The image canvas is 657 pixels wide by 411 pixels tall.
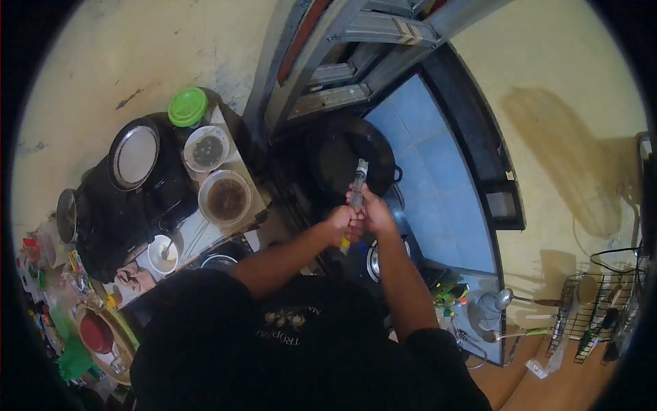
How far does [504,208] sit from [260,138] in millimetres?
958

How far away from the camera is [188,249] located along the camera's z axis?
0.545m

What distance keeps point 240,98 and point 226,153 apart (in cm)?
33.9

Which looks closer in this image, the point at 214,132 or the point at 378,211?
the point at 378,211

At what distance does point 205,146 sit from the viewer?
54.9cm

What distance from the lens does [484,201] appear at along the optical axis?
0.541m

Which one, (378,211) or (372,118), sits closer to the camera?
(378,211)

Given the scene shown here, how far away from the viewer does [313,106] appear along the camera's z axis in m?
0.642

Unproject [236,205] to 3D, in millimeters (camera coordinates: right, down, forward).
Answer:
(-295, -4, 585)

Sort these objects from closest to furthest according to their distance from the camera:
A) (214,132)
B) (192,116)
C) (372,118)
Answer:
(192,116)
(214,132)
(372,118)

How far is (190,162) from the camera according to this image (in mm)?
528

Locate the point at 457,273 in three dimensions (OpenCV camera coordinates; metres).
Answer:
(0.532, 0.289, 0.777)

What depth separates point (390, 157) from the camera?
2.384 ft

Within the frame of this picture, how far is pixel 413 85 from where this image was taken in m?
0.548

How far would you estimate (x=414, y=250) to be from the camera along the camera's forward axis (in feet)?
3.116

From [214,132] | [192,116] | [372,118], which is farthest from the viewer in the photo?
[372,118]

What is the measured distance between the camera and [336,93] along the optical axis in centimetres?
67.4

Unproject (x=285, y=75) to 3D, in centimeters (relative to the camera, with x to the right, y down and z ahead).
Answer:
(-11.4, -29.8, 40.3)

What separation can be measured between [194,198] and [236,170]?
0.167m

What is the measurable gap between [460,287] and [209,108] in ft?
3.807

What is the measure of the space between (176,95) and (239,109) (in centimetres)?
39.0

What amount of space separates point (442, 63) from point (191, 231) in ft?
3.043
